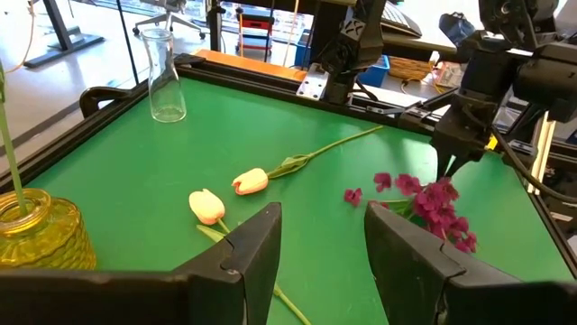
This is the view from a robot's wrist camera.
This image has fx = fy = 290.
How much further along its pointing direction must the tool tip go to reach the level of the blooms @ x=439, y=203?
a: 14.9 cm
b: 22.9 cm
b
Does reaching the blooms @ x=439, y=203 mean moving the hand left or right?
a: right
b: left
a
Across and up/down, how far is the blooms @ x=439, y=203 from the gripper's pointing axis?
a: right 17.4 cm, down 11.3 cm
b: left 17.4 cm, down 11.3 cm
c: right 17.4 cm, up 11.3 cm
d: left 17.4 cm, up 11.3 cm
a
